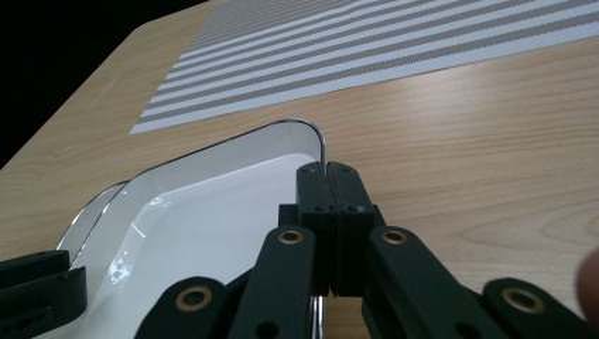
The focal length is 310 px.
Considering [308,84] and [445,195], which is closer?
[445,195]

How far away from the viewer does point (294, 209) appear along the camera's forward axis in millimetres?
89

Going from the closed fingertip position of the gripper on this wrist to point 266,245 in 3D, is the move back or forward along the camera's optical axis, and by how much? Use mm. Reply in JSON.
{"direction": "back", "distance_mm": 44}

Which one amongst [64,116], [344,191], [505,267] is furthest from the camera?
[64,116]

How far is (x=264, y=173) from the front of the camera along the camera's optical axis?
18.9cm

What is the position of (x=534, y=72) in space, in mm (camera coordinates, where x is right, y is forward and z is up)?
(141, 181, 58)

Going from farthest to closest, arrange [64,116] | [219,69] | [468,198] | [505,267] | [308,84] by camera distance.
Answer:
[64,116] → [219,69] → [308,84] → [468,198] → [505,267]

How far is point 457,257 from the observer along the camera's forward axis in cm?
13.0

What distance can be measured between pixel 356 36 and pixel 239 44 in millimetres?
145

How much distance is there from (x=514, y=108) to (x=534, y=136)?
2.3 cm

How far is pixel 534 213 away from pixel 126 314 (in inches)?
8.05

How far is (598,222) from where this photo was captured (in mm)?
121

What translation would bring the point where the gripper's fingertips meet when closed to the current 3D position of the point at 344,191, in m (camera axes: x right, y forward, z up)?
(0.004, -0.025, 0.002)

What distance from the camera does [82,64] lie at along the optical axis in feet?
3.284

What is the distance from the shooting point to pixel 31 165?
33.5 cm

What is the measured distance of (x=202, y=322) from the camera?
4.9cm

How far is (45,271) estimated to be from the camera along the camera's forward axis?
160mm

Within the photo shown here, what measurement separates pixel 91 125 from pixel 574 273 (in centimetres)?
42.4

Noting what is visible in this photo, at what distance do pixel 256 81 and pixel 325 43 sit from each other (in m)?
0.074

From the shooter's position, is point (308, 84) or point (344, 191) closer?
point (344, 191)

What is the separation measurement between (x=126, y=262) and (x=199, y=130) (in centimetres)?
11.9

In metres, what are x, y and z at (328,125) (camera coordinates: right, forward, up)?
(0.021, 0.211, 0.031)

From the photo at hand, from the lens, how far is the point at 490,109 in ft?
0.570

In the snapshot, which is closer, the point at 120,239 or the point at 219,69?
the point at 120,239

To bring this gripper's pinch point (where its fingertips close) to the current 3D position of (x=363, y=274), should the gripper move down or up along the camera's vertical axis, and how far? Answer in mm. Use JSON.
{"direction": "down", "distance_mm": 19}

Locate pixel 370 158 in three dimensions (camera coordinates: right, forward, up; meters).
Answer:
(0.043, 0.180, 0.007)

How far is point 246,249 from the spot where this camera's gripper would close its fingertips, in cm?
6.9
